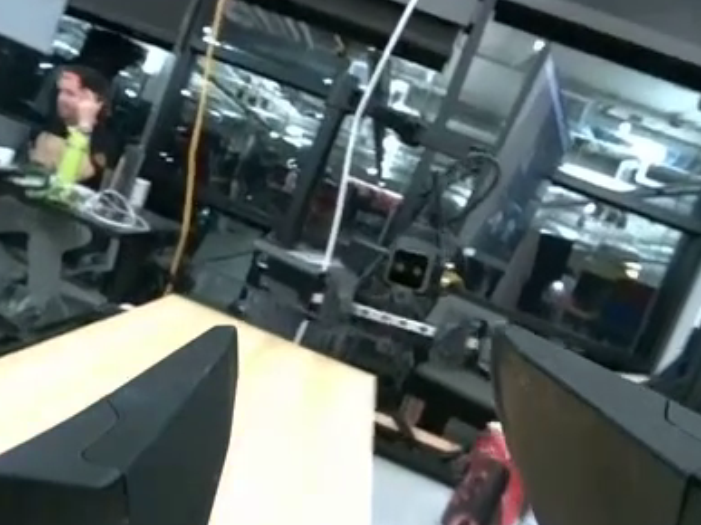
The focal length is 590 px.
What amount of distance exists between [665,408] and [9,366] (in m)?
0.284

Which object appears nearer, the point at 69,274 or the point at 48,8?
the point at 48,8

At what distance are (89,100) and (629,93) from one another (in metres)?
2.359

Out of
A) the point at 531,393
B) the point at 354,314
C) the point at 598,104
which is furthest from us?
the point at 598,104

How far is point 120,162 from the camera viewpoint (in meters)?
2.757

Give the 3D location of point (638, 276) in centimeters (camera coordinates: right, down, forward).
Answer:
(124.0, 5.7, 262.4)

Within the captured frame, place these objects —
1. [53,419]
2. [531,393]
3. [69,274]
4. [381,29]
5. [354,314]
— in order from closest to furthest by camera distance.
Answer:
[531,393] < [53,419] < [354,314] < [381,29] < [69,274]

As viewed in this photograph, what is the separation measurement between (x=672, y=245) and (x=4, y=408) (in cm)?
281.4

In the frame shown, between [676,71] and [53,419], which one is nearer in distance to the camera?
[53,419]

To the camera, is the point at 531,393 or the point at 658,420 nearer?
the point at 658,420

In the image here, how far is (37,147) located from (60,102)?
0.300 metres

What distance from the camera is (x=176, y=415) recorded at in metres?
0.070

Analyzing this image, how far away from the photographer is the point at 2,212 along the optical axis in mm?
2888

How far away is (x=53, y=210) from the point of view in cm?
200.6

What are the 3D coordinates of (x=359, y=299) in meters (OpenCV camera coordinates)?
(0.008, 0.038, 0.612)

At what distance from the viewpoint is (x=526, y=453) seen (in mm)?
94

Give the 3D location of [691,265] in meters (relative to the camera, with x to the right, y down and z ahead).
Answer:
(1.442, 0.010, 2.587)

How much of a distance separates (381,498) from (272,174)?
2545 millimetres

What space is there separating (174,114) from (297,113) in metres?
0.642

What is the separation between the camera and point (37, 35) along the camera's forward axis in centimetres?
263.8

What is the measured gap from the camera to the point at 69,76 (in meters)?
2.653

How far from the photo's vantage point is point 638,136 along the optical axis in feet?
8.203

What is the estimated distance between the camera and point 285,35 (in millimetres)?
2895
